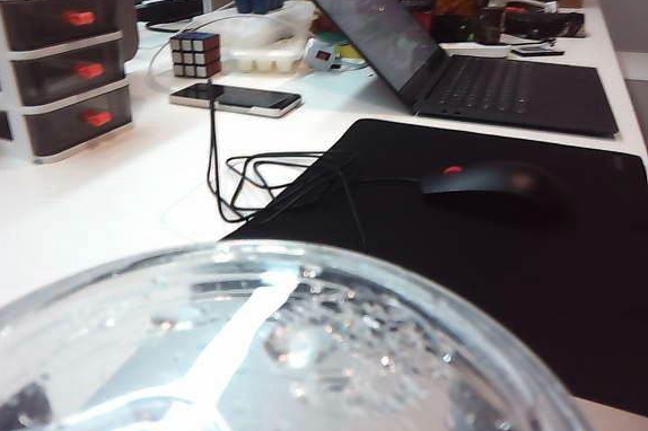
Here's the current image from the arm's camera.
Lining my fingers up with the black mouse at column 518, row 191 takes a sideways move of 6.8 in right.
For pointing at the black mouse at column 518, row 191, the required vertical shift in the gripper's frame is down.
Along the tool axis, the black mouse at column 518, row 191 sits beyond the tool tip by 10.8 in.
